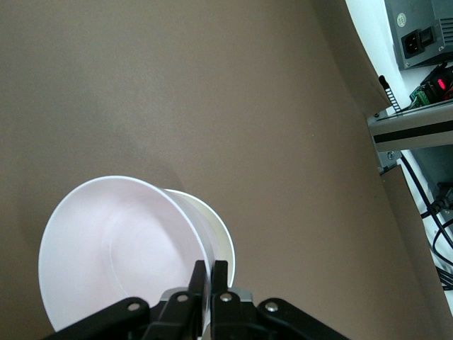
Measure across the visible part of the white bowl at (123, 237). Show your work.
Real size ≈ 15.1 cm
Edges: (38, 264), (218, 217)
Apparent size = √((218 - 38)² + (264 - 217)²) = 186 px
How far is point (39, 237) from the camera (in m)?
0.23
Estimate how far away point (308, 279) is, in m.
0.32
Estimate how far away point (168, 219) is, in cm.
19.2
